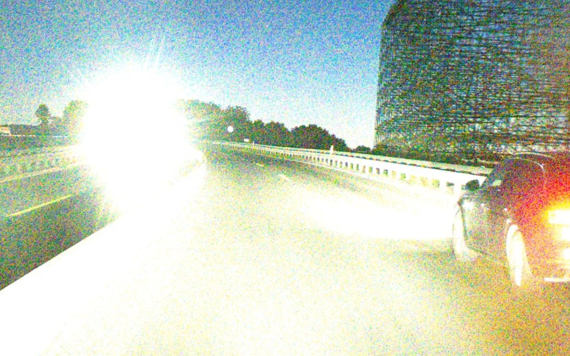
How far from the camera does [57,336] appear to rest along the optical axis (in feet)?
23.8

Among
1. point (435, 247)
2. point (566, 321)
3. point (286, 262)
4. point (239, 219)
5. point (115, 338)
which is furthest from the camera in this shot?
point (239, 219)

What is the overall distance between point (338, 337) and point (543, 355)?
1.54 metres

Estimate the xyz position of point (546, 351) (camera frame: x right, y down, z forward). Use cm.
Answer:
(195, 122, 710)

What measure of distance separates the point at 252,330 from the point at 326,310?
1.28 m

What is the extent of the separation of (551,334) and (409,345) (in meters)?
1.35

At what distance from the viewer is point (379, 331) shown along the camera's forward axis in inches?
303

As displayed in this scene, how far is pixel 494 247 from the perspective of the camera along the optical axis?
11.0m

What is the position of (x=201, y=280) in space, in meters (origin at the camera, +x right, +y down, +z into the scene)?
(-0.90, 1.06, 10.33)

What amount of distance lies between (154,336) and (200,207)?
45.6 feet

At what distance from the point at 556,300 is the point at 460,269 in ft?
9.46

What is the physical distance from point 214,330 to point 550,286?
10.8 feet

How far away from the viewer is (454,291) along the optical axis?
9.79 metres

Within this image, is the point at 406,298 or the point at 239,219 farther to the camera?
the point at 239,219

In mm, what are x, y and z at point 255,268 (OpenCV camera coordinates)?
(-353, 1023, 11289)

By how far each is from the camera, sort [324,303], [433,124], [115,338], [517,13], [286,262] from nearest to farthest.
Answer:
[115,338] < [324,303] < [286,262] < [517,13] < [433,124]

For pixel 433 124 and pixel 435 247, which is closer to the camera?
pixel 435 247

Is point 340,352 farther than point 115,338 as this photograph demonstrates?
No

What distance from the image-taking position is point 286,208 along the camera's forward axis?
20.9m

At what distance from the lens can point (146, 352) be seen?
676 cm

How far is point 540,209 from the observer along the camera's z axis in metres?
9.06

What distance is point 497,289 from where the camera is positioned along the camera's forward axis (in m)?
10.1

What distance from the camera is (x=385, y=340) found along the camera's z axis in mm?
7315
